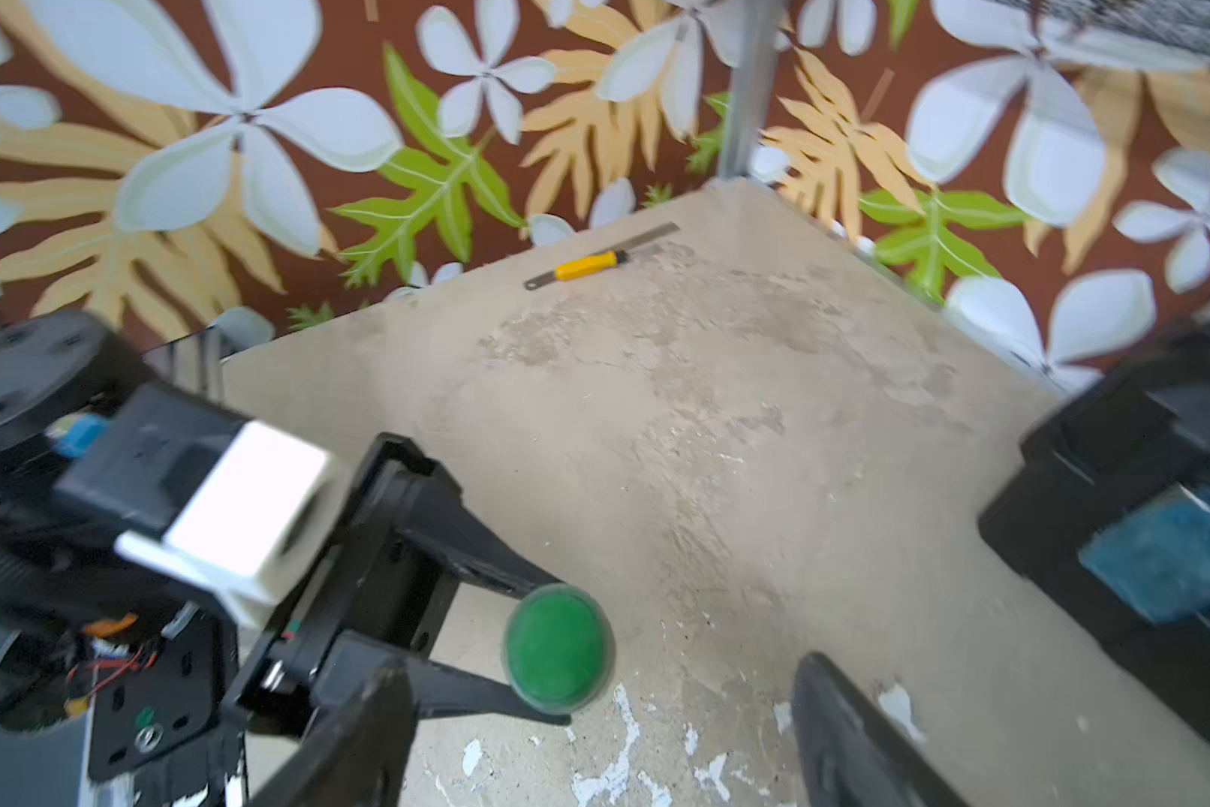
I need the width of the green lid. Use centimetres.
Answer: 3.3 centimetres
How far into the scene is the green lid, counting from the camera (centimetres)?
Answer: 15.2 centimetres
